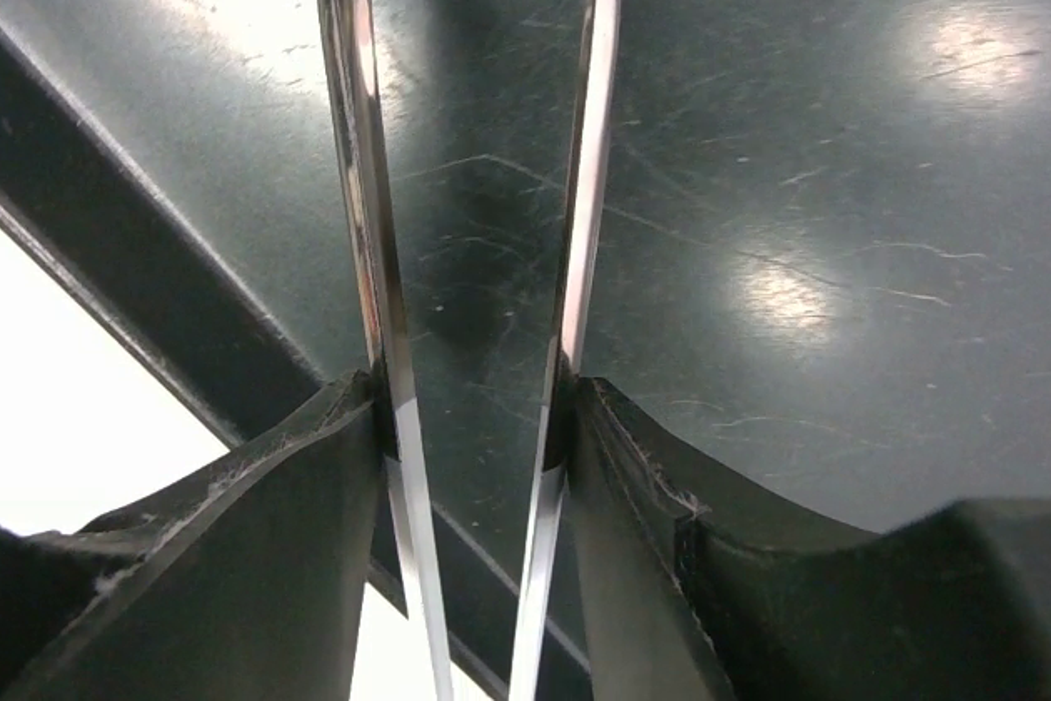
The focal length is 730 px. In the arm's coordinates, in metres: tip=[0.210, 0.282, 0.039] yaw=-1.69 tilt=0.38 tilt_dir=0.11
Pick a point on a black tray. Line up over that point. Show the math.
Black tray: pixel (869, 269)
Going straight down, the gripper lands at: (484, 317)
Gap right in the picture ≈ 0.087 m
Gap up in the picture ≈ 0.016 m
Picture right, in the arm's axes = (cos(yaw), sin(yaw)) = (cos(-1.69), sin(-1.69)) = (-0.119, -0.993)
Picture up, in the arm's axes = (-sin(yaw), cos(yaw)) = (0.993, -0.119)
Move = gap right × picture right + gap up × picture up = 0.087 × (-0.119, -0.993) + 0.016 × (0.993, -0.119) = (0.006, -0.088) m
Target = tip + move = (0.210, 0.282) + (0.006, -0.088) = (0.216, 0.194) m
Length of the move = √(0.006² + (-0.088)²) = 0.088 m
Lined up already (within 0.02 m)? 0.088 ≥ 0.02, so no
